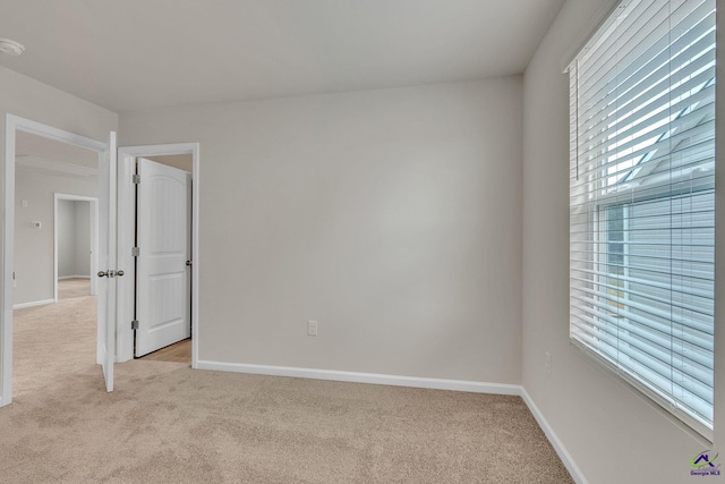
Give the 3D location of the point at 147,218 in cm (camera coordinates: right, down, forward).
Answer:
(-212, -23, 353)

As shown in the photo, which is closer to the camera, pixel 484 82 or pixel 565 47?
pixel 565 47

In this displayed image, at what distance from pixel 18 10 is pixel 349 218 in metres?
2.25

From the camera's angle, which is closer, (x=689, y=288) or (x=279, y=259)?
(x=689, y=288)

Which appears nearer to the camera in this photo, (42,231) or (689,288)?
(689,288)

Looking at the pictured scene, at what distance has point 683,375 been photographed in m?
1.03

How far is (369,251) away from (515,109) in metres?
1.53

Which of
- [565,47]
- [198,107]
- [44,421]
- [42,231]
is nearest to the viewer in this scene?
[565,47]

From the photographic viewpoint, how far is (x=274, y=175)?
3070mm

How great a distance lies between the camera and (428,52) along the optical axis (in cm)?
232

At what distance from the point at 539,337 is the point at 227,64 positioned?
9.03 feet

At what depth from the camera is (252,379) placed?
2.96m

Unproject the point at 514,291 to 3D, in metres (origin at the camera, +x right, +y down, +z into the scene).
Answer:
(1.13, 0.37, 2.66)

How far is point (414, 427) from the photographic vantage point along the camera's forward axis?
2.19 m

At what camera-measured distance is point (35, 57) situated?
2.37 meters

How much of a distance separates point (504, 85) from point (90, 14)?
2.62 metres

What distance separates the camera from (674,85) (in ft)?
3.52

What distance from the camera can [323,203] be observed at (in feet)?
9.76

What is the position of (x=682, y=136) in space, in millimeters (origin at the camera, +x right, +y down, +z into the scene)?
(929, -306, 1038)

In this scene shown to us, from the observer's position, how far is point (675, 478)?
1025 mm

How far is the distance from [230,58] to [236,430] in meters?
2.38

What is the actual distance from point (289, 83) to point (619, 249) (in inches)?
96.1

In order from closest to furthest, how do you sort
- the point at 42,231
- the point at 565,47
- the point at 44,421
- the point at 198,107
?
the point at 565,47 < the point at 44,421 < the point at 198,107 < the point at 42,231
